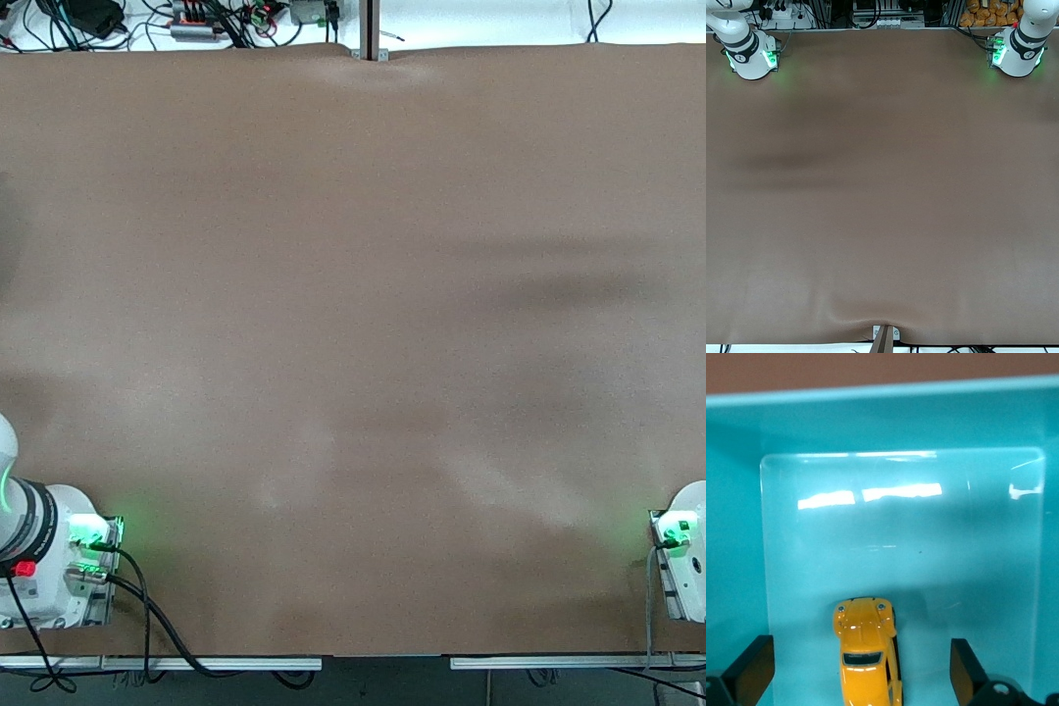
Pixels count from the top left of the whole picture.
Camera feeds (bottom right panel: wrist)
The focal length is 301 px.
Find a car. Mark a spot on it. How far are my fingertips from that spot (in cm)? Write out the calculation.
Where the fingertips would meet: pixel (862, 655), depth ≈ 16.4 cm
Car: pixel (867, 663), depth ≈ 22.0 cm
Forward = object depth - fingertip depth = 22.0 - 16.4 = 5.6 cm
Right of the fingertips ≈ 0.0 cm
Down from the fingertips ≈ 2.7 cm
Distance = sqrt(forward^2 + right^2 + down^2) = sqrt(5.6^2 + 0.0^2 + 2.7^2) = 6.2 cm
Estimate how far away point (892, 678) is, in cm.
23.2
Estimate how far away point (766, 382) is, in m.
0.243
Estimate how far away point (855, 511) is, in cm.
24.4
